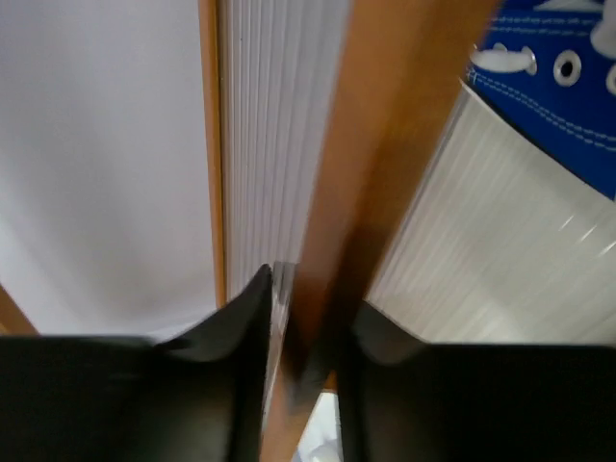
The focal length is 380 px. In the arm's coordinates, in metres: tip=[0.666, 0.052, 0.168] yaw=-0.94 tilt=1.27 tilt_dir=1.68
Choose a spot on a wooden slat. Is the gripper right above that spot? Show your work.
Wooden slat: pixel (407, 48)
Where the gripper would land: (552, 234)
Offset right in the picture: about 0.075 m (measured parallel to the ground, though from here the point appears left of the landing spot)
Offset up in the picture: about 0.076 m
Picture right, in the arm's axes = (cos(yaw), sin(yaw)) = (cos(-0.94), sin(-0.94)) = (0.590, -0.808)
Picture up, in the arm's axes = (-sin(yaw), cos(yaw)) = (0.808, 0.590)
Move = offset right * picture right + offset up * picture up = 0.075 * (0.590, -0.808) + 0.076 * (0.808, 0.590) = (0.106, -0.016) m
Target = tip + move = (0.666, 0.052) + (0.106, -0.016) = (0.772, 0.036) m
Length of the move = sqrt(0.106^2 + (-0.016)^2) = 0.107 m
Lined up (within 0.02 m)? 0.107 >= 0.02, so no
